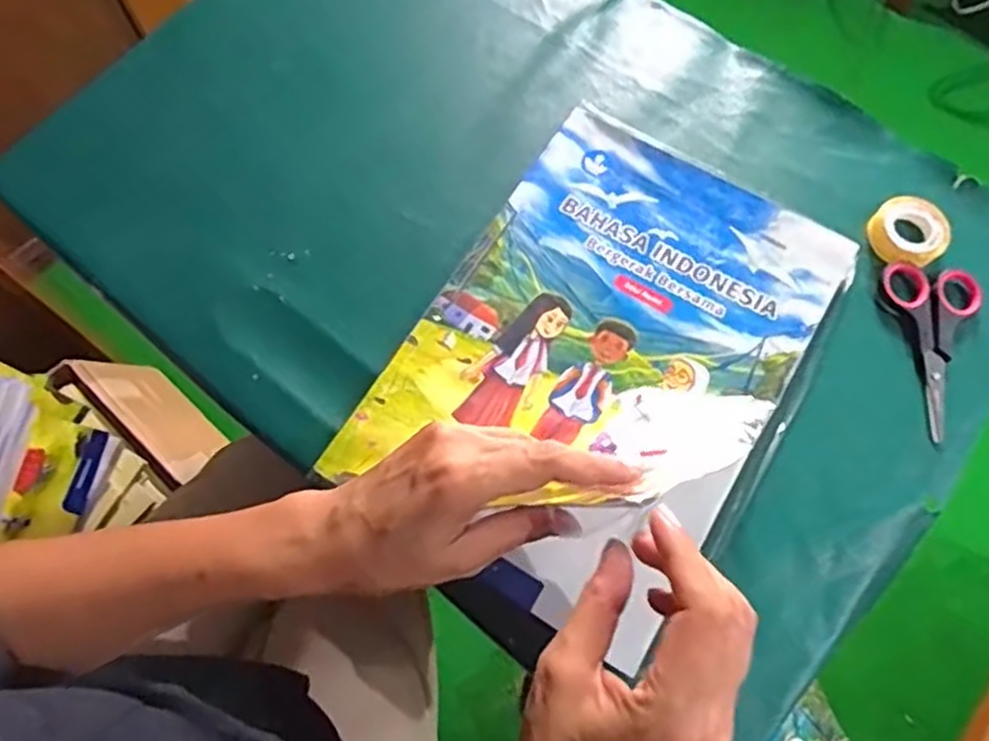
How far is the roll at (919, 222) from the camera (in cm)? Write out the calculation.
Edges: (865, 231), (951, 231)
Physical size ≈ 5.6 cm
Size in the image = 951 - 865 = 86 px
Focal length ≈ 730 px
Depth = focal length × physical size / size in the image = 730 × 5.6 / 86 = 47.5 cm
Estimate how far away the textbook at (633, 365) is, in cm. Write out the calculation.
Edges: (750, 189), (450, 601)
Physical size ≈ 30.5 cm
Size in the image = √((750 - 450)² + (601 - 189)²) = 510 px
Depth = focal length × physical size / size in the image = 730 × 30.5 / 510 = 43.7 cm
